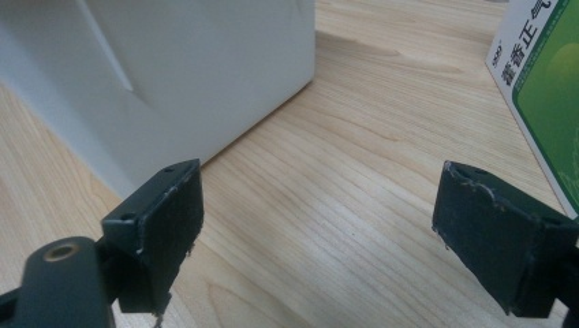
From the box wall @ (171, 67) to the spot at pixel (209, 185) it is 6.8 centimeters.
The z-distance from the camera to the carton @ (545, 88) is 15.5 centimeters.
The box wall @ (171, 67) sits 12.9 centimeters from the camera.
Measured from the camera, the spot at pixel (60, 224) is 16.0 centimeters away.
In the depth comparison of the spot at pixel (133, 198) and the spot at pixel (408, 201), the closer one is the spot at pixel (133, 198).
